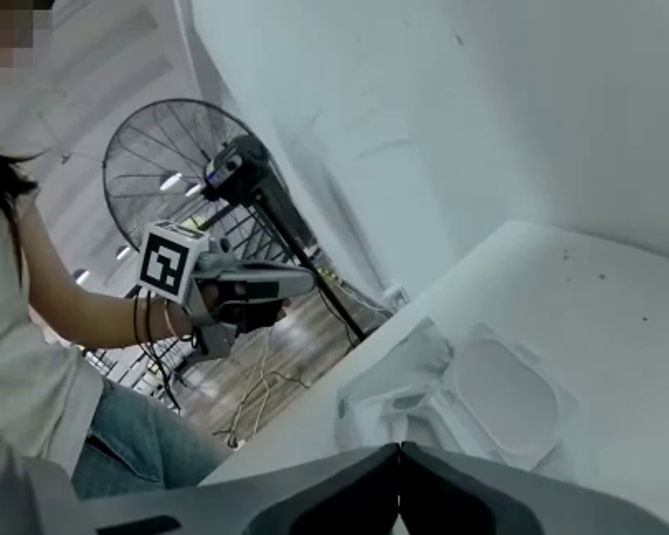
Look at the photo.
Query: Is it the open lid @ (512, 400) or the pack @ (413, 382) that's farther from the camera?
Result: pack
Query: Distance, the pack @ (413, 382) to the open lid @ (512, 400)? Answer in cm. Number only.
Result: 6.9
Query: Is point (237, 454) nearer the camera than point (346, 301), or is it the reverse?
Result: point (237, 454)
